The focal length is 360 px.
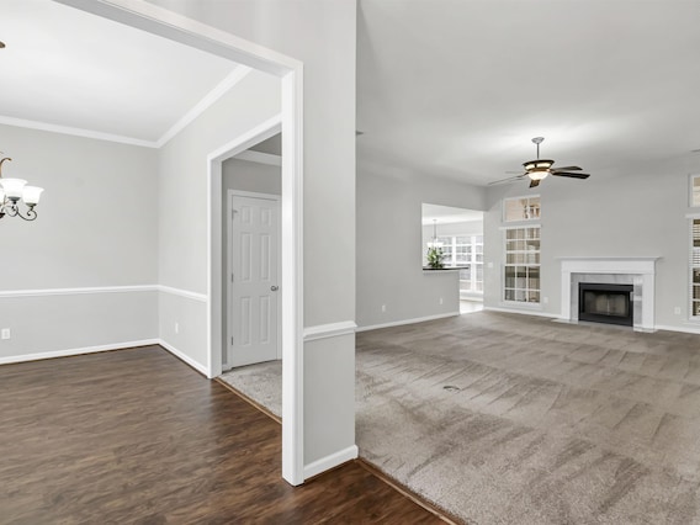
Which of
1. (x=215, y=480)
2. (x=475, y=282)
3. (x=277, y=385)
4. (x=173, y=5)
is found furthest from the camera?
(x=475, y=282)

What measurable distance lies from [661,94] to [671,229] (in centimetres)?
392

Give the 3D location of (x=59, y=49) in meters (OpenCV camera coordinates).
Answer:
(-2.42, -1.77, 2.91)

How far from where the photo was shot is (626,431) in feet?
9.46

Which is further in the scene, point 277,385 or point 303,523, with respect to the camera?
point 277,385

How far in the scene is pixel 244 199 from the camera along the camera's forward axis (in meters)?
4.43

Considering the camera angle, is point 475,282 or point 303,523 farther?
point 475,282

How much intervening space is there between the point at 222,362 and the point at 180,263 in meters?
1.45

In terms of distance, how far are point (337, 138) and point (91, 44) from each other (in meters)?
2.29

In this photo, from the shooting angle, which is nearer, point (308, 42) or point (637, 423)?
point (308, 42)

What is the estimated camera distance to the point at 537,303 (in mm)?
8544

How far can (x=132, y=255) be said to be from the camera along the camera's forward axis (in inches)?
205

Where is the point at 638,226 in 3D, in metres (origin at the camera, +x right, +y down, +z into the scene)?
(5.49, -0.69, 7.16)

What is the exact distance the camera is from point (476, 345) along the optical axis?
5.61m

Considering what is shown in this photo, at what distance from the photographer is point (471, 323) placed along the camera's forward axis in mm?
7520

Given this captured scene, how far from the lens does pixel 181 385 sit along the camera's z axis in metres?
3.75

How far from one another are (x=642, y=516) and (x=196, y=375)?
3.91 meters

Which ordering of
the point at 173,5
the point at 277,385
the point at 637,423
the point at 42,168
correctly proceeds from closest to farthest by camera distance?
the point at 173,5
the point at 637,423
the point at 277,385
the point at 42,168

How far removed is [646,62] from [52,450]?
577cm

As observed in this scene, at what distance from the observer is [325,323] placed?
2288 millimetres

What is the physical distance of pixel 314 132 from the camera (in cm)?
222

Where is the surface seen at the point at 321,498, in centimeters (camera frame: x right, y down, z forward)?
(-17, 132, 202)

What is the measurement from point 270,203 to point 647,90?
434 cm
